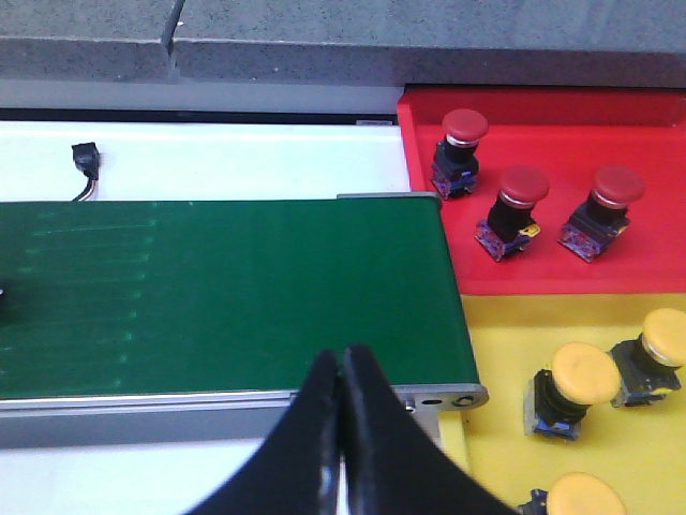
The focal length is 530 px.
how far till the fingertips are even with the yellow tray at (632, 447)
About 18.3 centimetres along the axis.

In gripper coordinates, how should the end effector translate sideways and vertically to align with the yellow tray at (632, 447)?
Go 18.7 centimetres right and 17.5 centimetres down.

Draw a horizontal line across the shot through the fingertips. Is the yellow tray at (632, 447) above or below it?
In the shot, the yellow tray at (632, 447) is below the fingertips.

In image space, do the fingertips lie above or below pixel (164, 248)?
In the picture, the fingertips are below pixel (164, 248).

